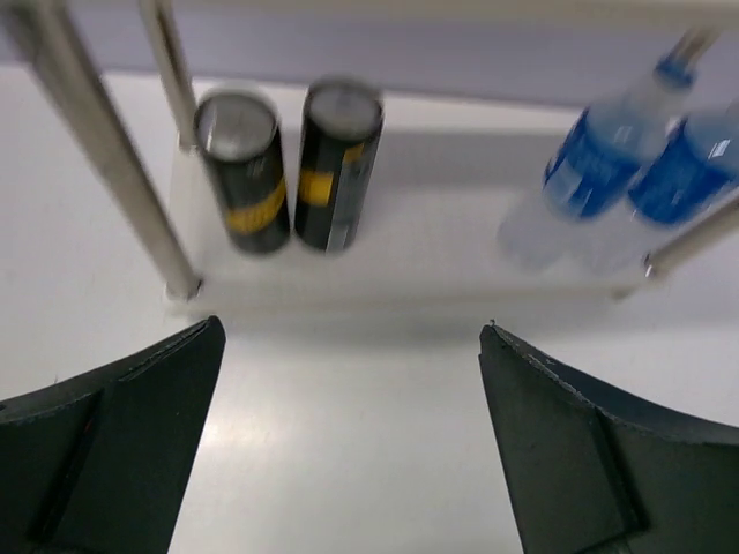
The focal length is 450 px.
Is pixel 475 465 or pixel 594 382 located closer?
pixel 594 382

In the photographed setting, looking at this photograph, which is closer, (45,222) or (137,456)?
(137,456)

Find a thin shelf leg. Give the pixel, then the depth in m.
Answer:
(110, 162), 0.231 m

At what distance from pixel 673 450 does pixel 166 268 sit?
0.343m

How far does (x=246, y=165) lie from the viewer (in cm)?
29.0

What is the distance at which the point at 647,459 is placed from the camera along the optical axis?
0.200 ft

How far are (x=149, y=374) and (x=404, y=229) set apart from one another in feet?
1.179

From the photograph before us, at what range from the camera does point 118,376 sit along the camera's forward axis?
9.5cm

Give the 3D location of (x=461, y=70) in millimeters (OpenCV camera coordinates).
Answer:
(122, -272, 585)

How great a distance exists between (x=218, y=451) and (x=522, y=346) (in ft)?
1.156

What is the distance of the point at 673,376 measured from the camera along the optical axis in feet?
1.588

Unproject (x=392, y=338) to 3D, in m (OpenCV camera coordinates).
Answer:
(0.025, 0.060, 0.461)

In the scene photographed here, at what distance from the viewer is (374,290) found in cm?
41.1

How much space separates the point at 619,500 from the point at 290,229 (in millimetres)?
369

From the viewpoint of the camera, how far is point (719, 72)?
1.960 ft

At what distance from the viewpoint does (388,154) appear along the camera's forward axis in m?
0.481

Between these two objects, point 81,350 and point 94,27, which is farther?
point 94,27

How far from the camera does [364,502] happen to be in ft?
1.294
